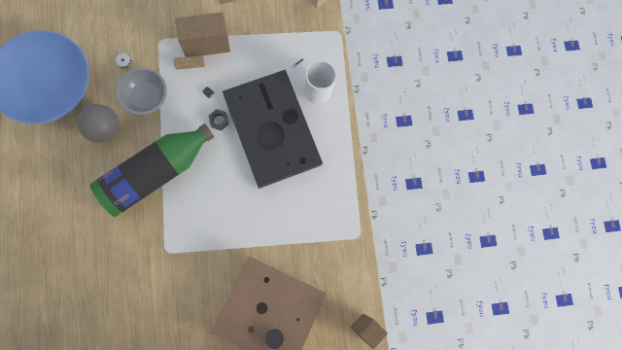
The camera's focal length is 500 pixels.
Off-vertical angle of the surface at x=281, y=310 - 90°
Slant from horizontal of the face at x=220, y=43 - 90°
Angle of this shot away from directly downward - 11°
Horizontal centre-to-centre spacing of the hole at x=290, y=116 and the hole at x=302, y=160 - 8 cm
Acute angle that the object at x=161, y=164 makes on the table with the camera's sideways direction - 36°
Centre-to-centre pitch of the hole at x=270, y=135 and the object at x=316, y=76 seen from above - 13 cm
